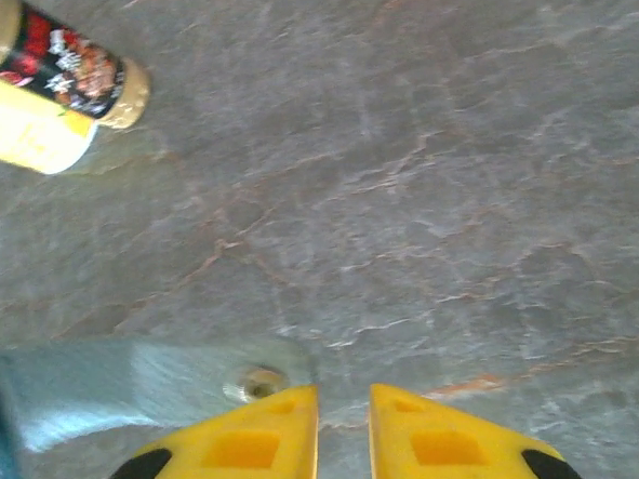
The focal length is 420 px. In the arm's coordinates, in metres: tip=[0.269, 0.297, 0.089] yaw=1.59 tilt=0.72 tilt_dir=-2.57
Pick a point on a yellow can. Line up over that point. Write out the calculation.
Yellow can: at (42, 136)
Going straight down, the gripper lands at: (425, 365)
Gap right in the image ≈ -0.200 m
Gap up in the image ≈ 0.113 m
Image right, in the arm's axes = (cos(yaw), sin(yaw)) = (cos(1.59), sin(1.59)) = (-0.019, 1.000)
Image up, in the arm's axes = (-sin(yaw), cos(yaw)) = (-1.000, -0.019)
Move = gap right × image right + gap up × image up = -0.200 × (-0.019, 1.000) + 0.113 × (-1.000, -0.019) = (-0.109, -0.202) m
Target = tip + move = (0.269, 0.297) + (-0.109, -0.202) = (0.160, 0.095) m
Distance to move = √((-0.109)² + (-0.202)²) = 0.230 m
Lined up before moving (within 0.02 m)? 0.230 ≥ 0.02, so no
